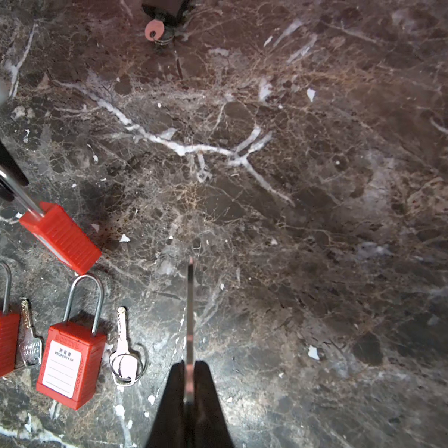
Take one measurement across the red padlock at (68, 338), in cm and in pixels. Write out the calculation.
Actual size ≈ 4.1 cm
Endpoints: (48, 334), (104, 346)
Size in the image = sqrt((104 - 48)^2 + (346 - 334)^2) = 57 px
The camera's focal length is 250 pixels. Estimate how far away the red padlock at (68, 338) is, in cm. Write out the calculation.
Distance from the camera = focal length * actual size / size in the image = 250 * 4.1 / 57 = 18.0 cm
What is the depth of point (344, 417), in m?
0.150
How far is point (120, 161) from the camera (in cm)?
20.7
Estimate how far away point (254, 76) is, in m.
0.182
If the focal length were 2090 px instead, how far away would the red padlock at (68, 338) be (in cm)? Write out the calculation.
Distance from the camera = focal length * actual size / size in the image = 2090 * 4.1 / 57 = 150.3 cm
